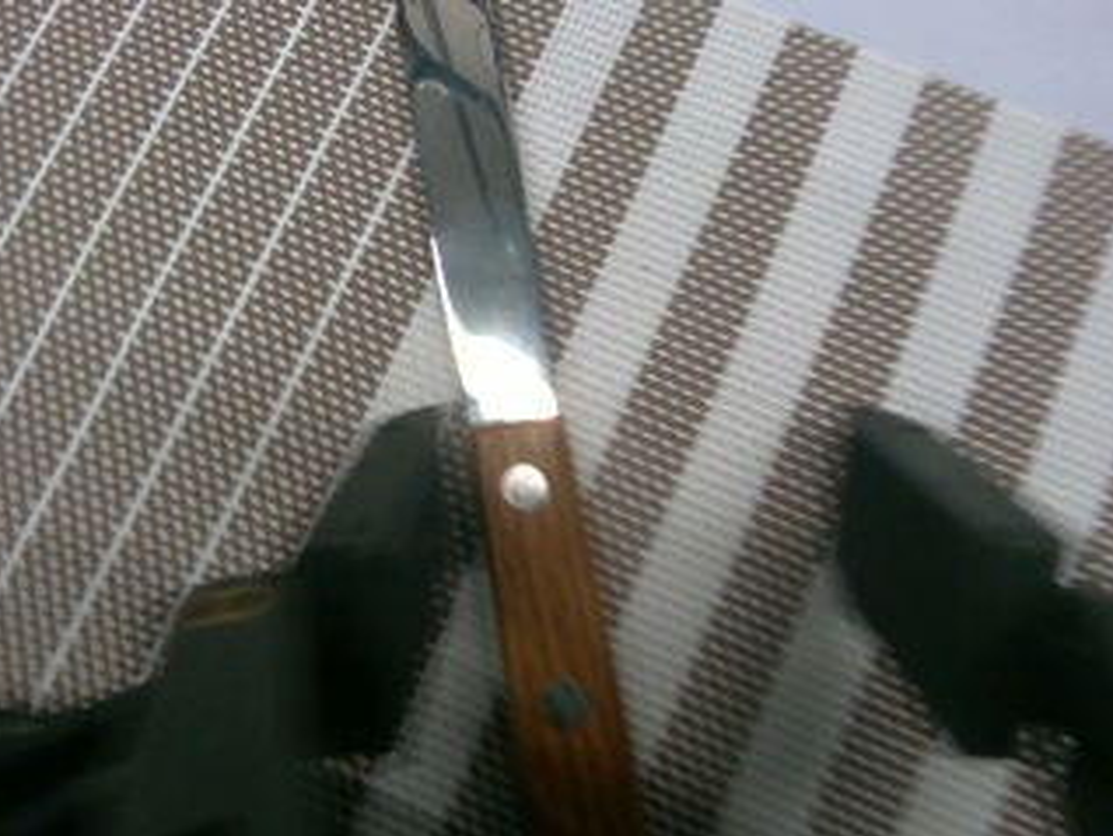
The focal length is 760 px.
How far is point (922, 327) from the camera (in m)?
0.111
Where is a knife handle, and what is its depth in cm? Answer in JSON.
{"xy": [551, 617], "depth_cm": 8.1}
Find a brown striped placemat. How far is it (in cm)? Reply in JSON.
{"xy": [138, 316], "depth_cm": 11.3}
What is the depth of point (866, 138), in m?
0.115
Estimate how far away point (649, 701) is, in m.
0.104
